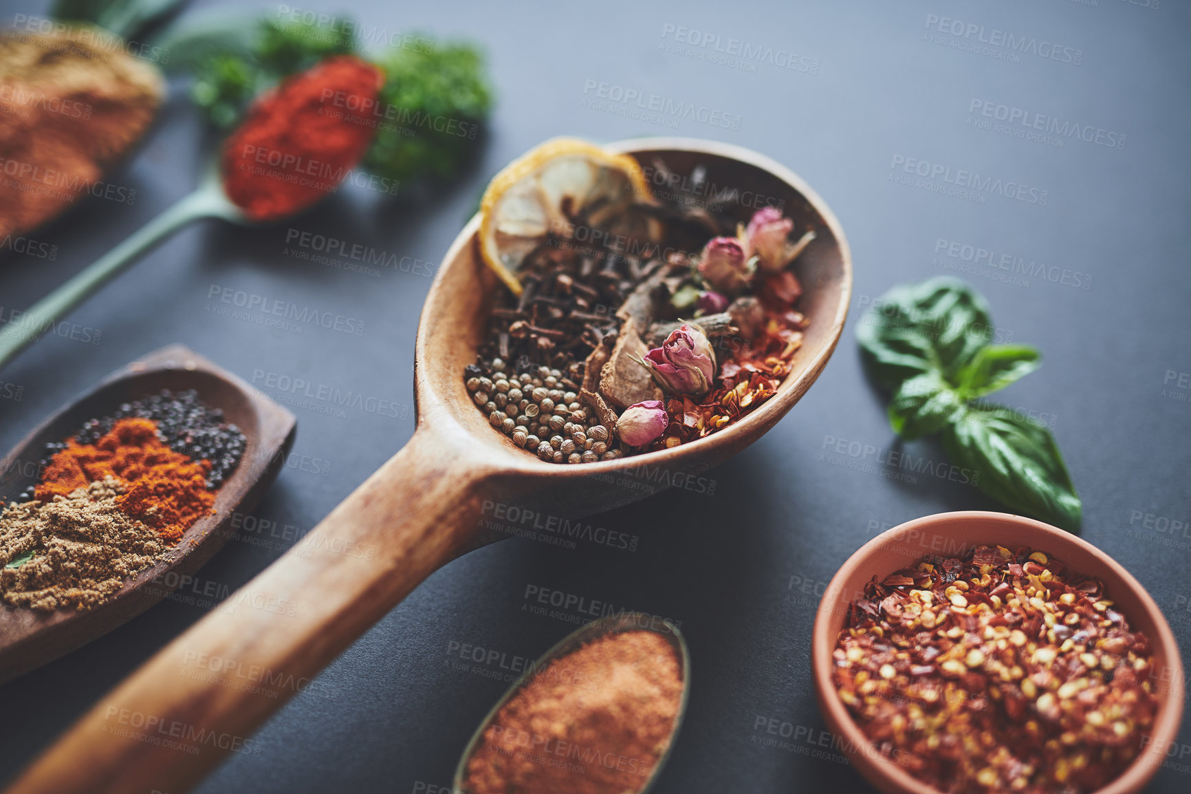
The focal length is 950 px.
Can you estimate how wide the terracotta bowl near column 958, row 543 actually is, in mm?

About 63mm, judging by the image.

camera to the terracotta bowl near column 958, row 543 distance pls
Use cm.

It's 17.6cm away.

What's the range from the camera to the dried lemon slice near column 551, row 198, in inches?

It's 7.9in away.

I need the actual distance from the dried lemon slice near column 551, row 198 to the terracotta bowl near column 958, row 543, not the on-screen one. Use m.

Estimated: 0.106m.

